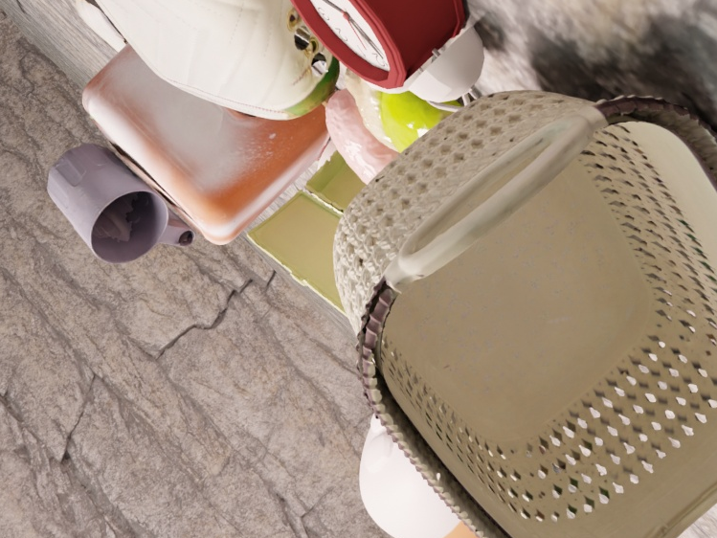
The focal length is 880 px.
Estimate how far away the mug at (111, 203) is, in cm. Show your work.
Edge pixels: (65, 151), (150, 249)
Actual span ≈ 13.2 cm
Span in the image = sqrt((150 - 65)^2 + (249 - 151)^2) = 130 px
Depth = focal length * actual span / span in the image = 880 * 13.2 / 130 = 89.4 cm
